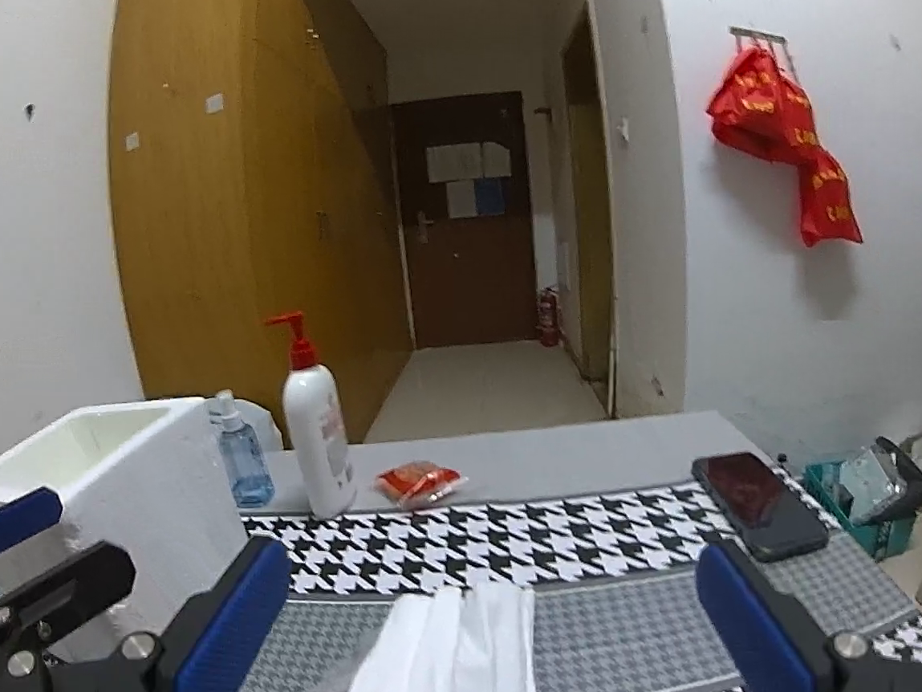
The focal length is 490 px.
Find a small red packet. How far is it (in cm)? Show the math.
Pixel: (417, 484)
Endpoints: (386, 495), (457, 471)
Size in pixels = √((457 - 386)² + (495 - 471)²) = 75 px
True size ≈ 7.6 cm
Depth = focal length × true size / size in pixels = 490 × 7.6 / 75 = 49.7 cm
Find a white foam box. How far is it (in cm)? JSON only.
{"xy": [136, 477], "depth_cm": 25.1}
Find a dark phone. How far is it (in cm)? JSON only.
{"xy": [769, 517], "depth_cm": 36.9}
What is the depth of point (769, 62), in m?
0.968
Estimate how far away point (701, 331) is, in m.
1.325
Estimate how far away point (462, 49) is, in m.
3.217
